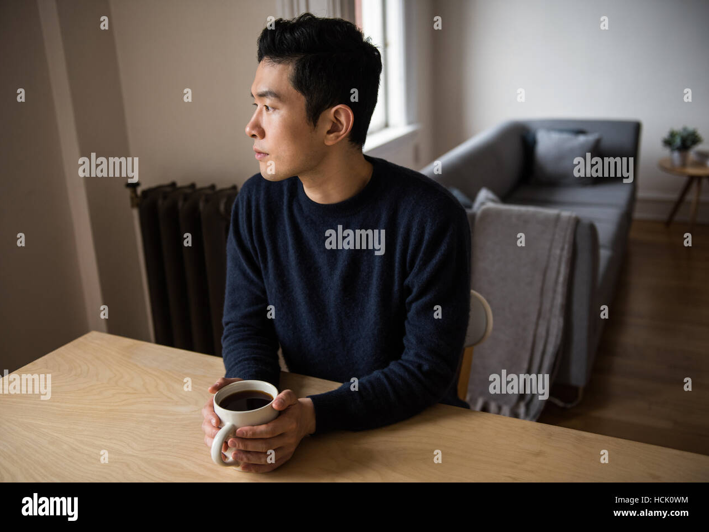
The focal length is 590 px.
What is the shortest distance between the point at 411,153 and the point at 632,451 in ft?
11.8

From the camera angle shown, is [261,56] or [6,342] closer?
[261,56]

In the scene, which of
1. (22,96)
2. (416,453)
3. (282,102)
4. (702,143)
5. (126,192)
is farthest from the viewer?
(702,143)

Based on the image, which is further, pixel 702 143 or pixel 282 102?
pixel 702 143

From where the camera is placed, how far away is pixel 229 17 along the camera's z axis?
1.92m

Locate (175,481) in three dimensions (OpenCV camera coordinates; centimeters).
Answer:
(-24, 29, 80)

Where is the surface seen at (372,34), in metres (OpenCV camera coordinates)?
(0.11, -1.45, 3.69)

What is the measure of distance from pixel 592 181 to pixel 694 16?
140 centimetres

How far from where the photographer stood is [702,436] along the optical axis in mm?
2057

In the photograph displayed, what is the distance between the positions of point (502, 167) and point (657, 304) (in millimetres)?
1177

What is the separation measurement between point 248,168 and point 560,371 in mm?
1405

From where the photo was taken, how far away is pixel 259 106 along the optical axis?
3.44 ft

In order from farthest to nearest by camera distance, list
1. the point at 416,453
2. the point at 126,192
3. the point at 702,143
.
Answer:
the point at 702,143 > the point at 126,192 > the point at 416,453

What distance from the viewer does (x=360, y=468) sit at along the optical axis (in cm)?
81

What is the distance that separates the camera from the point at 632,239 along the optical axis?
4189 mm

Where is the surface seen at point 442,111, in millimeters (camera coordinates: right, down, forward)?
(738, -1294, 4917)

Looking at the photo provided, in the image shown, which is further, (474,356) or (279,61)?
(474,356)

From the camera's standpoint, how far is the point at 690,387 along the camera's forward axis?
92.9 inches

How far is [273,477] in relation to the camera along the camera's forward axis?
806 mm

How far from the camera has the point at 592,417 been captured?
7.23 ft

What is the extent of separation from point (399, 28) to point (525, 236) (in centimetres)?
240

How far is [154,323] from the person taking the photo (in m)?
2.22

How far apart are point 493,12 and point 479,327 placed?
405cm
